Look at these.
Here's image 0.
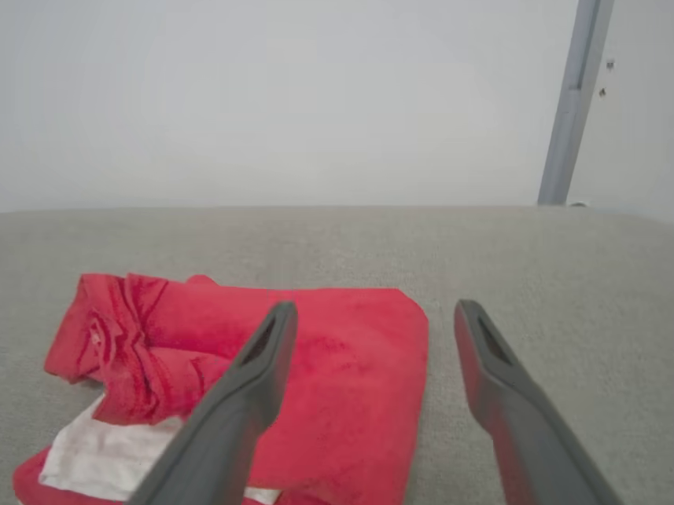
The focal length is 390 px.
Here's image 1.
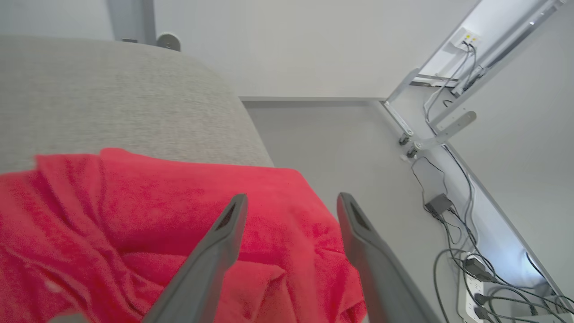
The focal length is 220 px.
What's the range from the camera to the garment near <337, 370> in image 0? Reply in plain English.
About 19.1 centimeters from the camera.
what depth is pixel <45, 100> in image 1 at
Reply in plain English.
Roughly 17.6 centimeters from the viewpoint.
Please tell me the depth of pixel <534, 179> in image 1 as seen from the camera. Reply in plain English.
72.1 centimeters from the camera.
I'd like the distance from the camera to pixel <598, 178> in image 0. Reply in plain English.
About 57.7 centimeters.
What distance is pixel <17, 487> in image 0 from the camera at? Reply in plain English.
About 19.8 centimeters from the camera.
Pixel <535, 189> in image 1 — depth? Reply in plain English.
It's 72.7 centimeters away.
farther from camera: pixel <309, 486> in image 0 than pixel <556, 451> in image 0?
Yes
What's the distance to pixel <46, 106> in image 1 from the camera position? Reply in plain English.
Looks like 17.3 centimeters.
